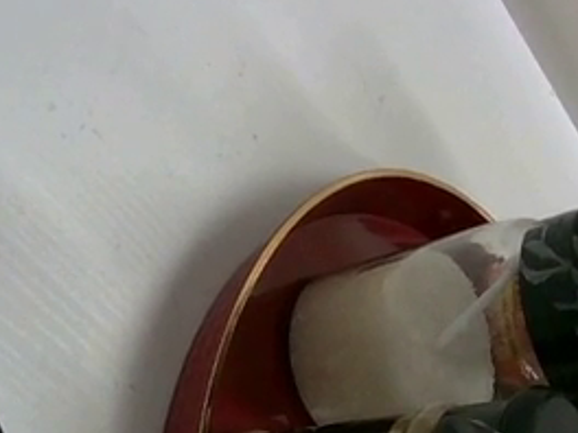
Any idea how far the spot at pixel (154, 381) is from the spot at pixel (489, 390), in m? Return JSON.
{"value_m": 0.099}
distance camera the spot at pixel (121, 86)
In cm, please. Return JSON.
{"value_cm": 27.2}
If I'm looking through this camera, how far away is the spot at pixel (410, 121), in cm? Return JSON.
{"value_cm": 41.3}
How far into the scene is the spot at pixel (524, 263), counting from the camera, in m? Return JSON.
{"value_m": 0.244}
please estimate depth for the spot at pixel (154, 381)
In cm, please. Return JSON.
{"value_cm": 24.8}
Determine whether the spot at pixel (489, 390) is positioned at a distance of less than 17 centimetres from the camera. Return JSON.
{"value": false}
